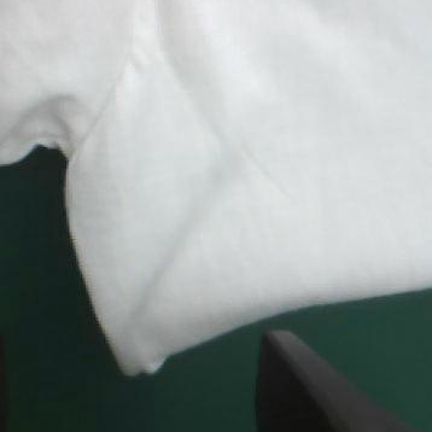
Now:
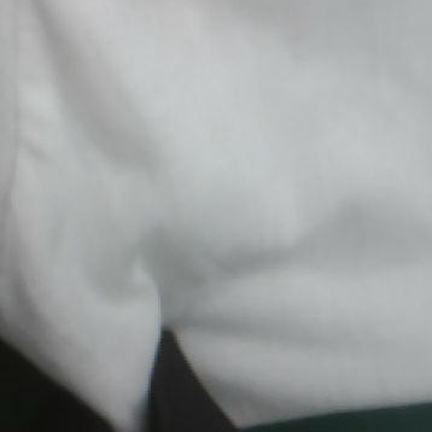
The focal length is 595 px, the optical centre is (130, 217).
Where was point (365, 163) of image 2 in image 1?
[344, 94]
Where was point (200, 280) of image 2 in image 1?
[236, 171]
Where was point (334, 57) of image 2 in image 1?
[323, 26]
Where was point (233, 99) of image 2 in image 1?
[259, 50]
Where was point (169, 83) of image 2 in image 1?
[220, 37]
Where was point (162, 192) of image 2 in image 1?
[213, 106]
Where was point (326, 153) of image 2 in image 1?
[319, 87]
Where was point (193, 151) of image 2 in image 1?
[234, 80]
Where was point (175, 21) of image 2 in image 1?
out of view
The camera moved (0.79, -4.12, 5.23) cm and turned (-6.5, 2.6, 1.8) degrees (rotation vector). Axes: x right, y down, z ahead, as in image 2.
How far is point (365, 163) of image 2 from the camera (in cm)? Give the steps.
In image 1: (344, 94)
Lens distortion: small
Corrected for the turn = (344, 94) rotated by (6.5, -2.6, -1.8) degrees = (315, 18)
Parallax in y = 18 - 163 = -145 px
Pixels from centre = 18 - 217 = -199 px
Depth = (focal length · move down - pixels from centre · move ahead) / parallax = (595 · (-4.12) - (-199) · 5.23) / (-145) = (-2451.4 - (-1040.77)) / (-145) = -1410.63 / (-145) = 9.7 cm
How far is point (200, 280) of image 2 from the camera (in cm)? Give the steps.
In image 1: (236, 171)
Lens distortion: small
Corrected for the turn = (236, 171) rotated by (6.5, -2.6, -1.8) degrees = (207, 100)
Parallax in y = 100 - 280 = -180 px
Pixels from centre = 100 - 217 = -117 px
Depth = (focal length · move down - pixels from centre · move ahead) / parallax = (595 · (-4.12) - (-117) · 5.23) / (-180) = (-2451.4 - (-611.91)) / (-180) = -1839.49 / (-180) = 10.2 cm
